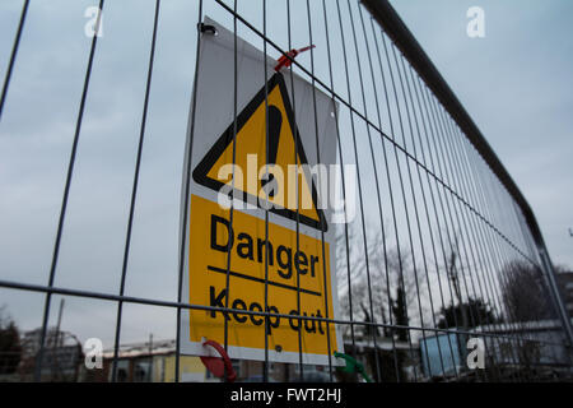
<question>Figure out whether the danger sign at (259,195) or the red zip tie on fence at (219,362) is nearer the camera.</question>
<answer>Closer: the red zip tie on fence</answer>
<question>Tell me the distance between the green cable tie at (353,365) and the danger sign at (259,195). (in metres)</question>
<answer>Around 0.370 meters, point to point.</answer>
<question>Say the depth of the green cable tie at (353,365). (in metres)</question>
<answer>That's 0.892 meters.</answer>
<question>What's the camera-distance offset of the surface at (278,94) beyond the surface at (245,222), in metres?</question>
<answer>Roughly 0.145 meters farther from the camera.</answer>
